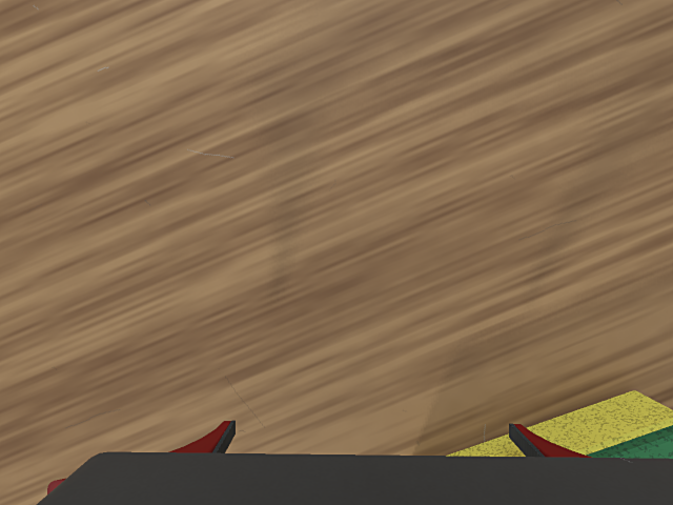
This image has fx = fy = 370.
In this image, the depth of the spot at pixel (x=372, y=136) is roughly 5.9 in.
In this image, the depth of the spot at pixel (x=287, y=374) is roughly 6.1 in.
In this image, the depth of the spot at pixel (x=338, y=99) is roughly 5.9 in.
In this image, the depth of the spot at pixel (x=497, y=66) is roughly 5.9 in.
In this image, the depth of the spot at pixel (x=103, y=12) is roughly 5.8 in.
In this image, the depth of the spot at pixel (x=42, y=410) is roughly 6.1 in.
